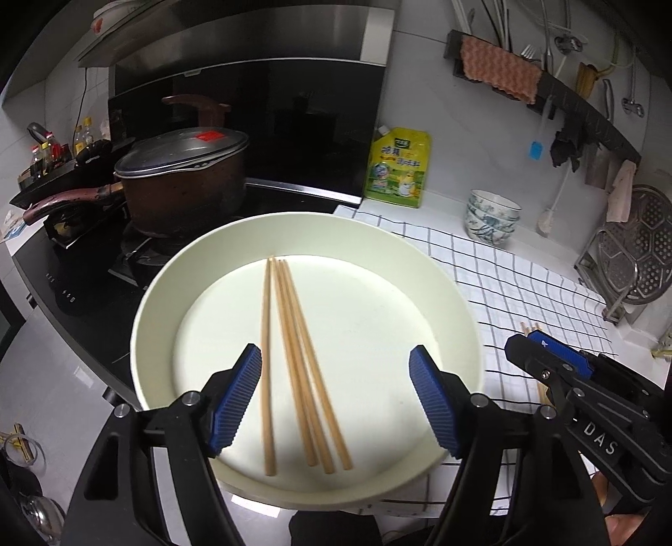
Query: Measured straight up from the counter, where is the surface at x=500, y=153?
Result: roughly 16.7 centimetres
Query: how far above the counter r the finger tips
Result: roughly 8.8 centimetres
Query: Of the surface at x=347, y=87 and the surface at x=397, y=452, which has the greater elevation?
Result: the surface at x=347, y=87
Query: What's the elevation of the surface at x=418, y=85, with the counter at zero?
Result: roughly 25.4 centimetres
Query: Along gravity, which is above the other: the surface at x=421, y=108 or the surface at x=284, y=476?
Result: the surface at x=421, y=108
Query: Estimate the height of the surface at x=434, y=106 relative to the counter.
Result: roughly 21.6 centimetres
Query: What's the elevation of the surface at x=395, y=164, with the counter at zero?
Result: roughly 6.3 centimetres
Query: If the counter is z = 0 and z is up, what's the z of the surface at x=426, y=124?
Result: roughly 16.8 centimetres
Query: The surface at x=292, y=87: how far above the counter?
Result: roughly 20.0 centimetres
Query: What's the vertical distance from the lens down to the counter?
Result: roughly 20.1 centimetres
